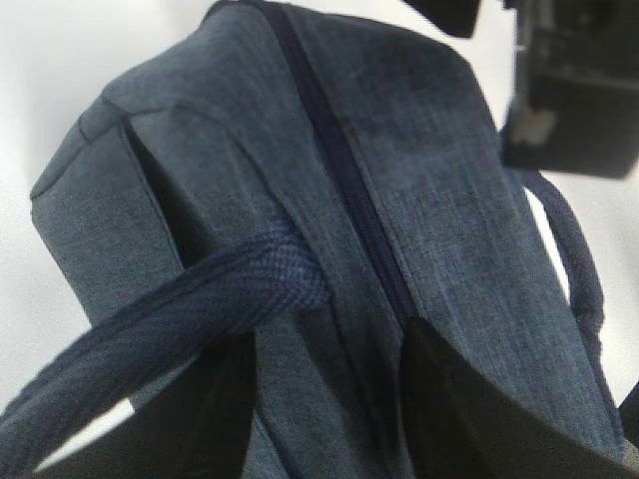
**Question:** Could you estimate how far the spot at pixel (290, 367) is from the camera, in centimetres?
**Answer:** 11.6cm

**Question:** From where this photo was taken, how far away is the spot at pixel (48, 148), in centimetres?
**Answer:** 24.6cm

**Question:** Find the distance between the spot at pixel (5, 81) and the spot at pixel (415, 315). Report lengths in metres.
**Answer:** 0.230m

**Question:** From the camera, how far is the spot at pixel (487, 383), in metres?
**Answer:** 0.088m

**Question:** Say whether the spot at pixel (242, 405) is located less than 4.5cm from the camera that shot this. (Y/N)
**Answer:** N

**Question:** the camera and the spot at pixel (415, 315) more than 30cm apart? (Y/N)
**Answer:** N

